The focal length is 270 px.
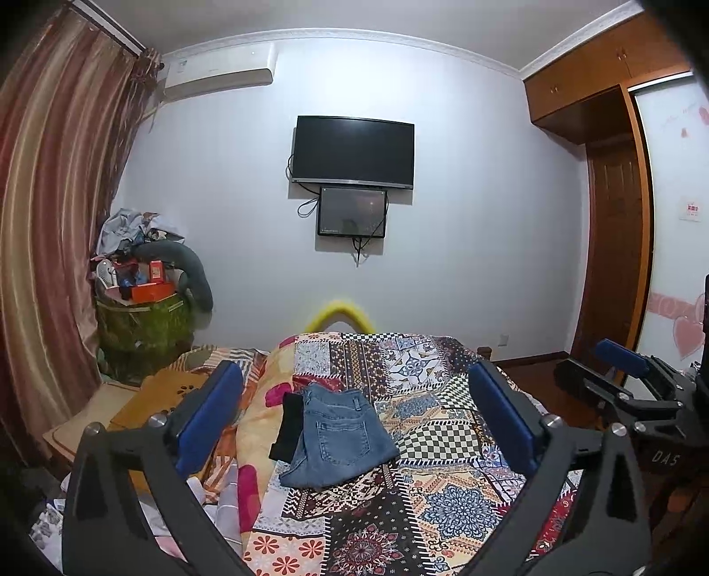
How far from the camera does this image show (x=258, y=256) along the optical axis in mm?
1605

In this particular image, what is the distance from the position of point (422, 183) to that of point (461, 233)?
419 millimetres

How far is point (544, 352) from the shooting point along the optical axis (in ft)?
6.473

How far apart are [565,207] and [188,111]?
10.000 feet

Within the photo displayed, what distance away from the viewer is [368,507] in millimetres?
324

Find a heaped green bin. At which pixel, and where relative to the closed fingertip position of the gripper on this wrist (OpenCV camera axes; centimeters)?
[144,324], offset (-114.4, 17.5, 101.2)

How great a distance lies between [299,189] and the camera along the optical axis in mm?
1556

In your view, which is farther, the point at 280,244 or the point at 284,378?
the point at 280,244

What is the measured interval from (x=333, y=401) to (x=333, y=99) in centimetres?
169.3

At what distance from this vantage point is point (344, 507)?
13.92 inches

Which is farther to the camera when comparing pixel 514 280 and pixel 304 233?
pixel 514 280

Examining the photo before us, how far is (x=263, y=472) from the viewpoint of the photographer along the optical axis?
433 millimetres

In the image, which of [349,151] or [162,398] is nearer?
[162,398]

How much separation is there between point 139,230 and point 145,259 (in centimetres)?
21.2

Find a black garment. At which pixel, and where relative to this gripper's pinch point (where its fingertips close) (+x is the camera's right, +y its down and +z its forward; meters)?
(288, 428), offset (-0.165, 0.318, 0.463)

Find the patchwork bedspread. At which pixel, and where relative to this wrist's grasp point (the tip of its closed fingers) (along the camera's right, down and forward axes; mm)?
[443,488], offset (147, 302, 212)

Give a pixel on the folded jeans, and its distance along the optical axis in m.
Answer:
(339, 437), 0.547 m

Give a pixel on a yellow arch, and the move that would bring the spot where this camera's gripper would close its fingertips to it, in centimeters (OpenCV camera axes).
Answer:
[339, 308], offset (-9.7, 10.6, 156.0)

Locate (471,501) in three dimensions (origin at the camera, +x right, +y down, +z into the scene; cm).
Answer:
(18.4, 34.4, 30.0)

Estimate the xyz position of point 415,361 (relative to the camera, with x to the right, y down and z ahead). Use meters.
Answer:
(0.207, 0.262, 0.899)

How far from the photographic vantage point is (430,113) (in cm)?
151.7

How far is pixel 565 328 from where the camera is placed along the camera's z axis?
1951 mm
